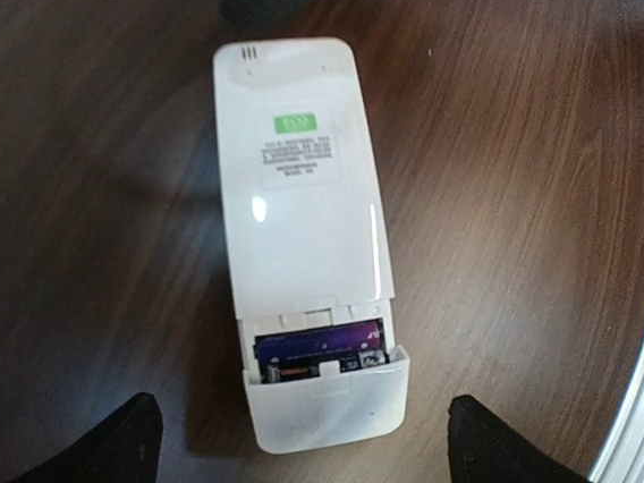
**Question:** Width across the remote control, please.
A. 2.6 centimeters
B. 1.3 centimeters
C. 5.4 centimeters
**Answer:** C

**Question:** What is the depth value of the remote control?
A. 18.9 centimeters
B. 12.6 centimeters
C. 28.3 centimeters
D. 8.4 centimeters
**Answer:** B

